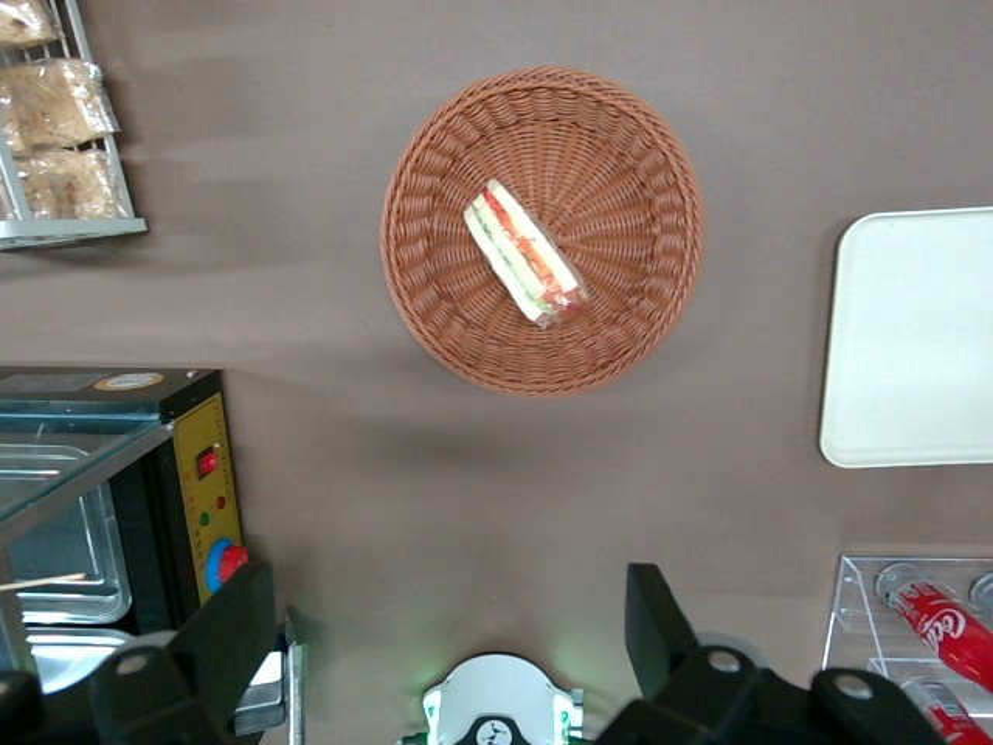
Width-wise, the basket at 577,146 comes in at 289 millimeters.
